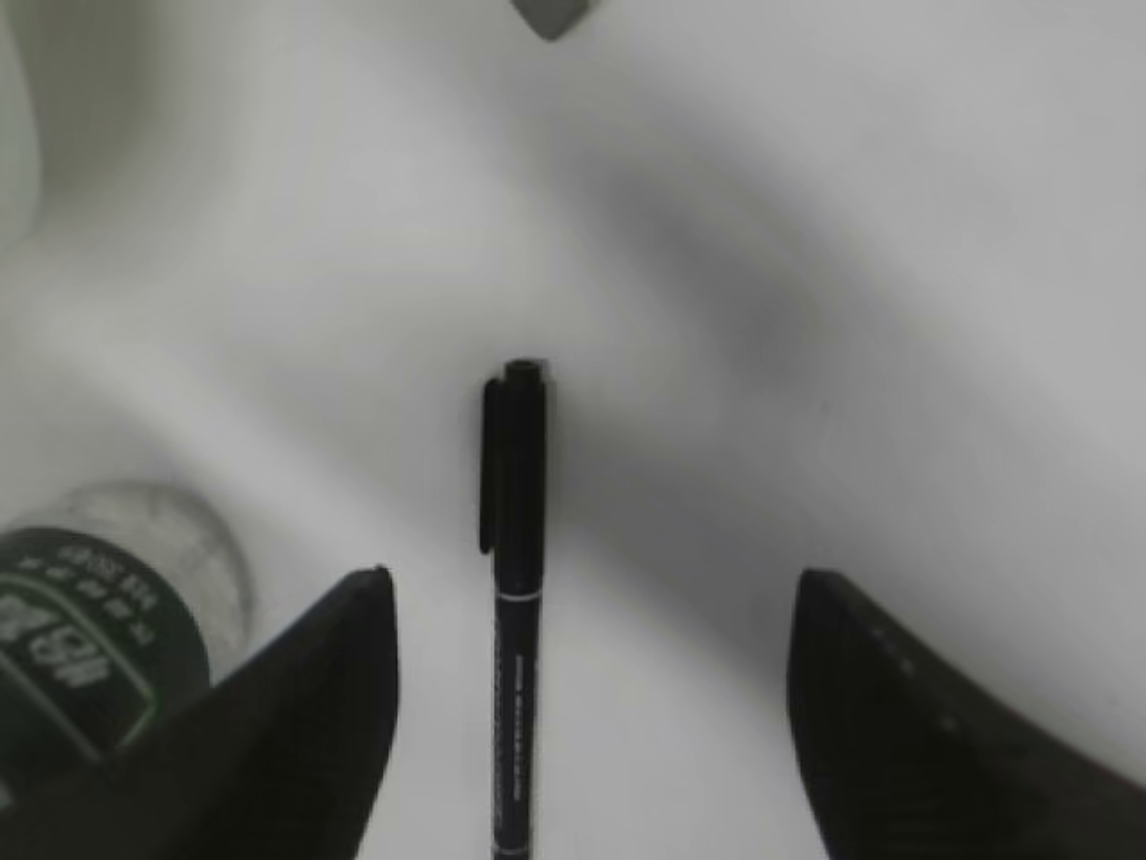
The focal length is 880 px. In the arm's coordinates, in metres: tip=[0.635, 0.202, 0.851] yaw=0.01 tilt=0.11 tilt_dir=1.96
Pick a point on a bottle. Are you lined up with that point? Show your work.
Bottle: pixel (99, 619)
Where the gripper would land: (601, 468)
Gap right in the picture ≈ -0.085 m
Gap up in the picture ≈ -0.011 m
Picture right, in the arm's axes = (cos(yaw), sin(yaw)) = (cos(0.01), sin(0.01)) = (1.000, 0.010)
Picture up, in the arm's axes = (-sin(yaw), cos(yaw)) = (-0.010, 1.000)
Move = gap right × picture right + gap up × picture up = -0.085 × (1.000, 0.010) + (-0.011) × (-0.010, 1.000) = (-0.085, -0.012) m
Target = tip + move = (0.635, 0.202) + (-0.085, -0.012) = (0.550, 0.190) m
Length of the move = √((-0.085)² + (-0.012)²) = 0.086 m
Lined up (within 0.02 m)? 0.086 ≥ 0.02, so no
